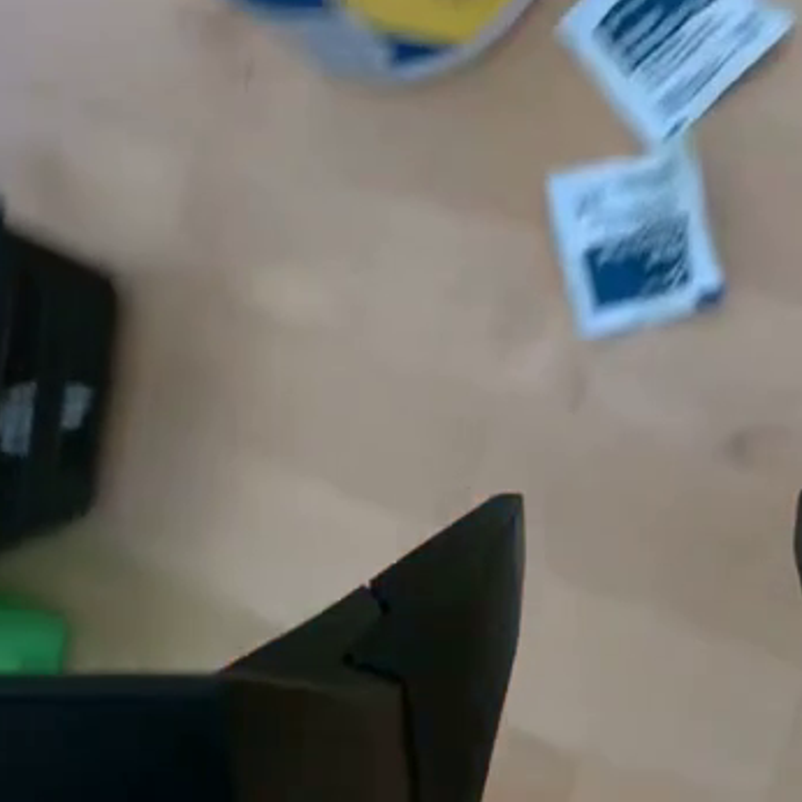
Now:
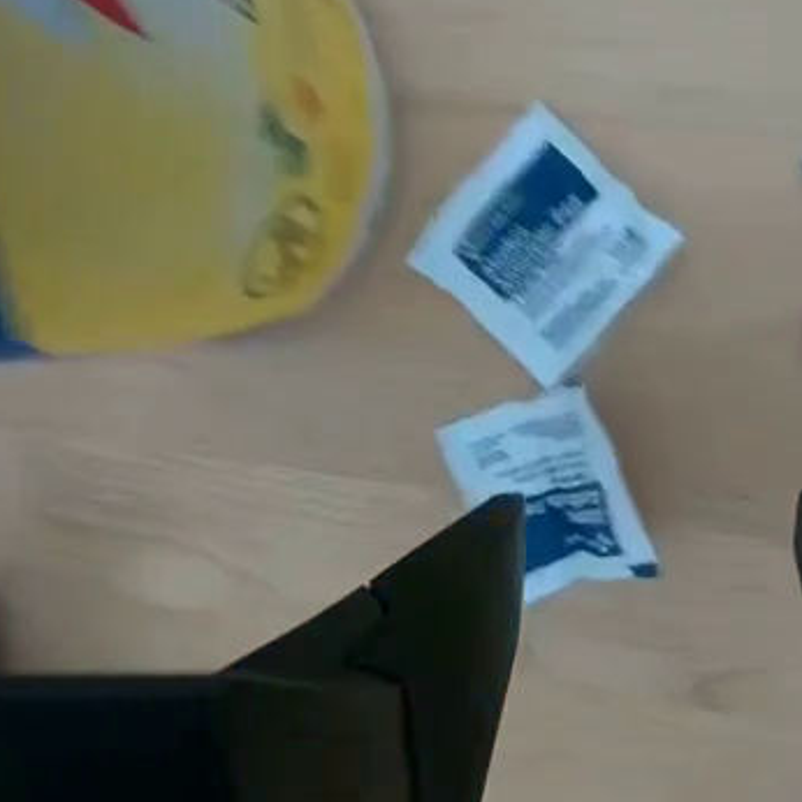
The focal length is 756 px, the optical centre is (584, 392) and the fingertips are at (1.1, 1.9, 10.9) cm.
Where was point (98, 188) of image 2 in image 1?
out of view
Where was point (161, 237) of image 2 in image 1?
out of view
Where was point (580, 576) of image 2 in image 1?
[647, 318]
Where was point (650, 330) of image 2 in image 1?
[751, 107]
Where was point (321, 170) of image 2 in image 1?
out of view
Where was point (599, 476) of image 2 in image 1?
[682, 217]
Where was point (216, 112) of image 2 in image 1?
out of view
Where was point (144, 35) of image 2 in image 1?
out of view
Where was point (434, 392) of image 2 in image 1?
[552, 150]
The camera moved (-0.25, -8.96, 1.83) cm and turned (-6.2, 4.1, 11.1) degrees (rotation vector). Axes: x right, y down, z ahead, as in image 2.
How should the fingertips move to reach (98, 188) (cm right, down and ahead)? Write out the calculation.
Match in image 1: out of view, so can't triangulate
Depth by eye ≈ 10.2 cm
Right of the camera ≈ -6.7 cm
Down from the camera ≈ -2.8 cm
Offset = (right, down, depth) − fingertips = (-6.7, -2.8, 10.2) − (1.1, 1.9, 10.9) = (-7.8, -4.7, -0.7) cm
Between the fingers? no
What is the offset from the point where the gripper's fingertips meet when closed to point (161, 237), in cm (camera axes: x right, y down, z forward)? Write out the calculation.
Match in image 1: out of view, so can't triangulate
Depth by eye ≈ 11.7 cm
Right of the camera = (x − centre x) × depth / focal length = (161 − 584) × 11.7 / 756 = -6.5 cm
Down from the camera = (y − centre y) × depth / focal length = (237 − 392) × 11.7 / 756 = -2.4 cm
Offset = (right, down, depth) − fingertips = (-6.5, -2.4, 11.7) − (1.1, 1.9, 10.9) = (-7.6, -4.3, 0.8) cm
Between the fingers? no
